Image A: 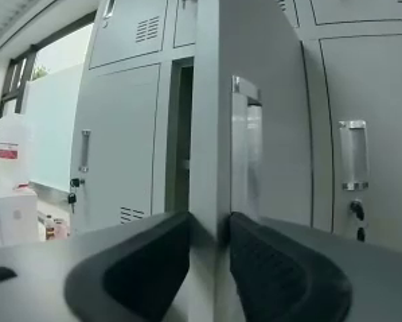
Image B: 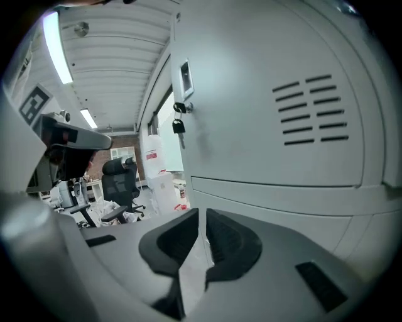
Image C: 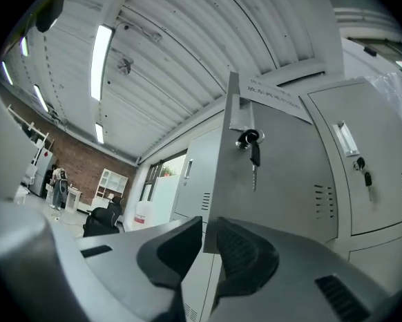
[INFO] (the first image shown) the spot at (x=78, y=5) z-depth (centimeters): 153
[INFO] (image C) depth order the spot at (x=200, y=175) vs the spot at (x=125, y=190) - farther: spot at (x=125, y=190)
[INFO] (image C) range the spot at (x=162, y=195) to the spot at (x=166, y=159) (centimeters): 114
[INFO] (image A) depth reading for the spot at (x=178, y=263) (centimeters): 11
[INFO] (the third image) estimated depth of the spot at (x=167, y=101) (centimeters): 165
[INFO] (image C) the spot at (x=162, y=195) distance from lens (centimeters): 240
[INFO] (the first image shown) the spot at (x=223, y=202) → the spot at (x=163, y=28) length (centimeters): 44
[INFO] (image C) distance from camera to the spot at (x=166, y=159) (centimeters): 313
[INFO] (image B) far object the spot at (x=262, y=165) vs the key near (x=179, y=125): key near (x=179, y=125)
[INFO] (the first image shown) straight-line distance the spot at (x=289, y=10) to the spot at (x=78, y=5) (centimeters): 231
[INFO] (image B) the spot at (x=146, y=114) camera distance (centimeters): 271
